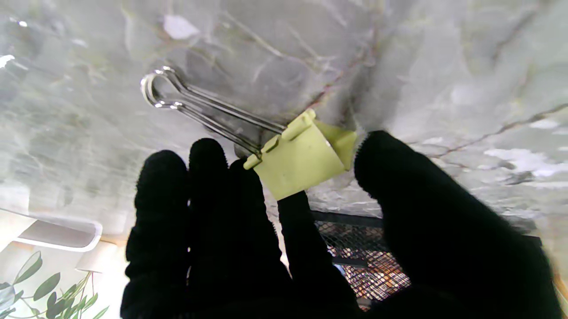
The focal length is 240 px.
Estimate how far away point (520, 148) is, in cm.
10.1
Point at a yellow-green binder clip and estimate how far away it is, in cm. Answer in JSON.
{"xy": [301, 160], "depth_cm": 9.9}
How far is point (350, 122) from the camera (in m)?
0.094
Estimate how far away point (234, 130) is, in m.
0.109
